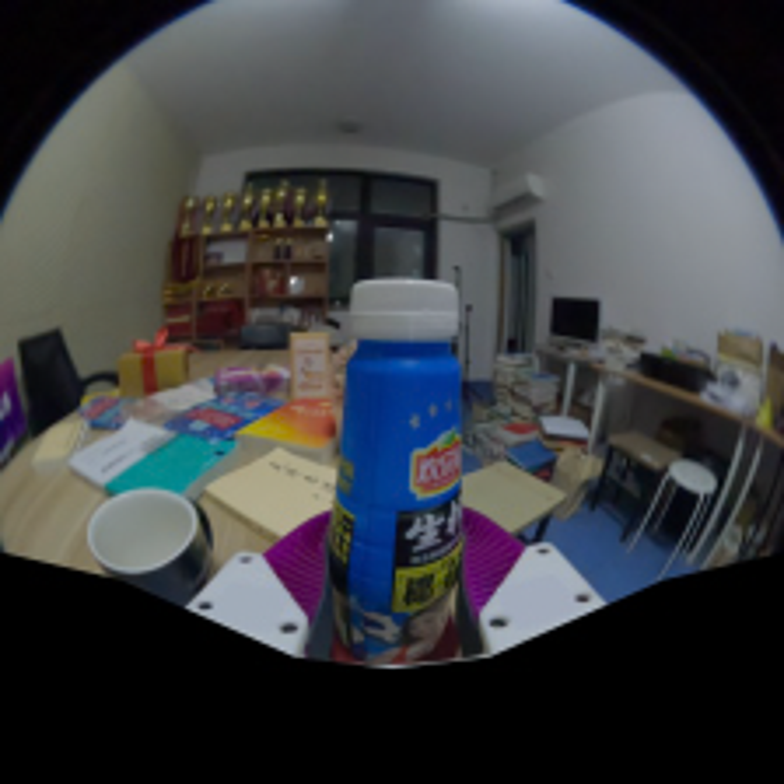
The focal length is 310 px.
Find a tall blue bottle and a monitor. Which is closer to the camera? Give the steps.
Tall blue bottle: pixel (400, 456), depth ~ 8.4 cm
Monitor: pixel (579, 320), depth ~ 217.4 cm
Depths: 8.4 < 217.4
Answer: tall blue bottle
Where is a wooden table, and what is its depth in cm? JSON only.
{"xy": [229, 523], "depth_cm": 25.3}
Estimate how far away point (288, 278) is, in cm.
287.0
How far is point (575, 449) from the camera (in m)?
1.607
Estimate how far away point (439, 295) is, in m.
0.086
